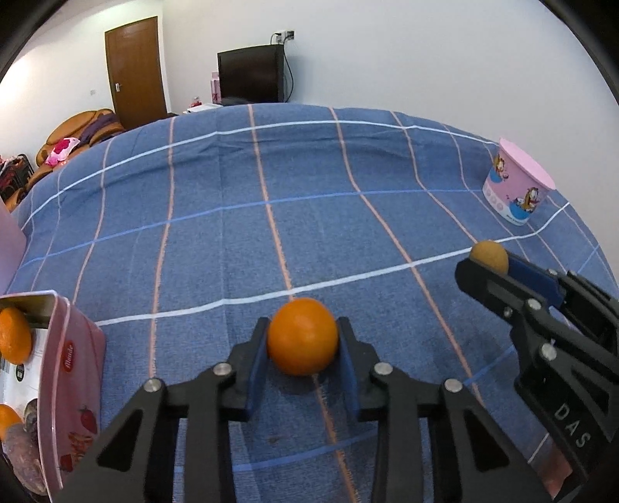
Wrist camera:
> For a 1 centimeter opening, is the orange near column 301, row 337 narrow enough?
no
